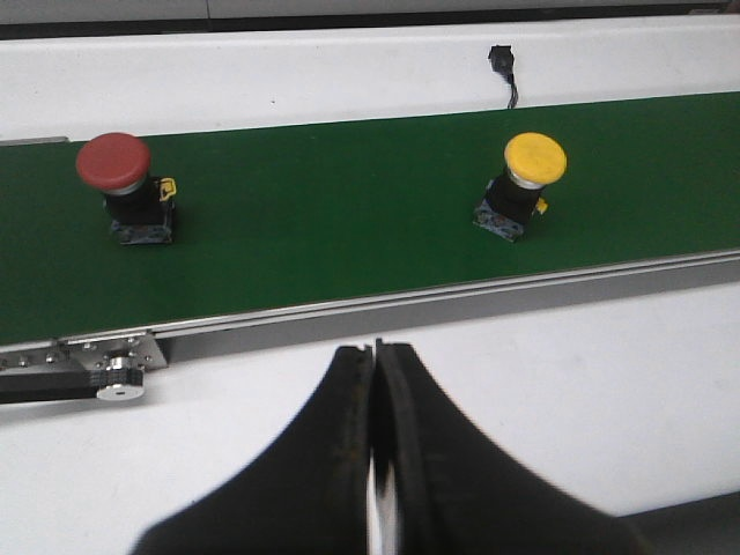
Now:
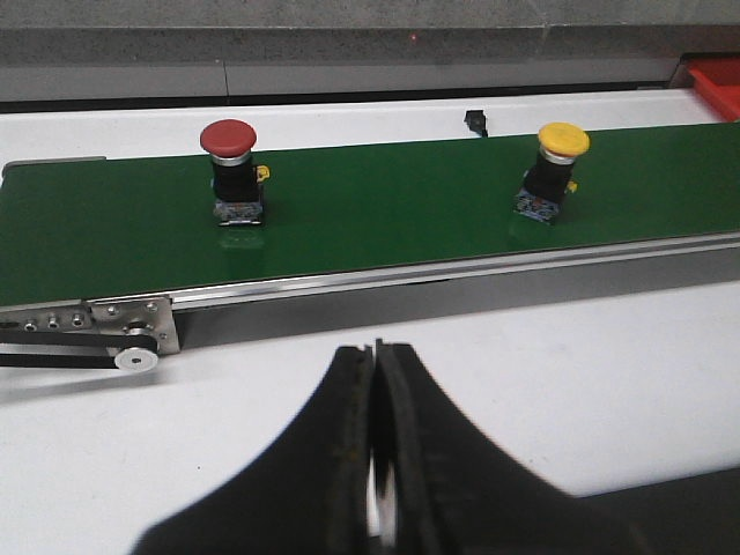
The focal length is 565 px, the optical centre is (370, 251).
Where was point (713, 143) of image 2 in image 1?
out of view
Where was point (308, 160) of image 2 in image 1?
[306, 139]
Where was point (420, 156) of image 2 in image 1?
[437, 135]
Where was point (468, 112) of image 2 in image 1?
[494, 48]
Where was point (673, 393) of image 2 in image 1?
[686, 415]
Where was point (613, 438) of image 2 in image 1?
[620, 468]
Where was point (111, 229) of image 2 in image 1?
[80, 239]
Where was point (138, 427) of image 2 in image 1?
[127, 456]
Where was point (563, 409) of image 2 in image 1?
[572, 434]
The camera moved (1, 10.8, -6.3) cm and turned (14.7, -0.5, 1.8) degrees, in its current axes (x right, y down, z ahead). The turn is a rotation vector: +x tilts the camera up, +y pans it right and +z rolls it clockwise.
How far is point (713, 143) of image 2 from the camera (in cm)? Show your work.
In image 1: out of view, so can't triangulate
Estimated depth ~ 55.9 cm
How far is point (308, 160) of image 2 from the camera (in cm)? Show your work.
In image 1: (306, 139)
Lens distortion: small
With the camera's turn undone = (306, 139) rotated by (-14.7, 0.5, -1.8) degrees = (311, 287)
Disparity in y = 287 - 160 = 127 px
Pixels from centre = 287 - 251 = 36 px
Depth = (focal length * move down - pixels from centre * move ahead) / disparity = (565 * 10.8 - 36 * (-6.3)) / 127 = (6102 - (-226.8)) / 127 = 6328.8 / 127 = 49.8 cm
